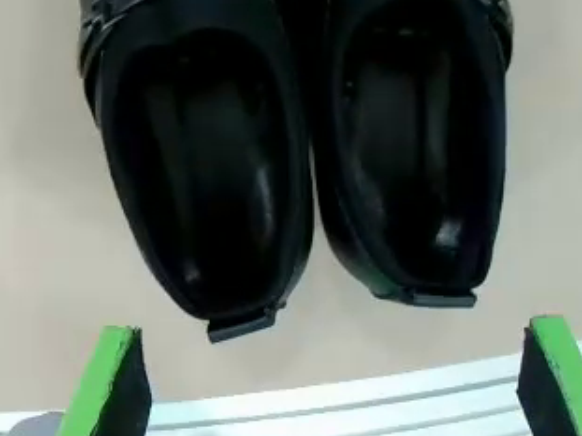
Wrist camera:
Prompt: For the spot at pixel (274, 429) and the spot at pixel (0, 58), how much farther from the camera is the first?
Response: Approximately 24.0 centimeters.

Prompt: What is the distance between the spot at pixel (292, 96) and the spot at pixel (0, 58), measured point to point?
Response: It's about 15.9 centimeters.

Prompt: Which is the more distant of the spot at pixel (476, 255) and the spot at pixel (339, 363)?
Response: The spot at pixel (339, 363).

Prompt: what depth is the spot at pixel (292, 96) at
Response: I'd estimate 21.0 centimeters.

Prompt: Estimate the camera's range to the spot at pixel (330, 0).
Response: I'd estimate 20.3 centimeters.

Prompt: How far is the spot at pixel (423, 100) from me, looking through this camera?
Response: It's about 22.7 centimeters away.

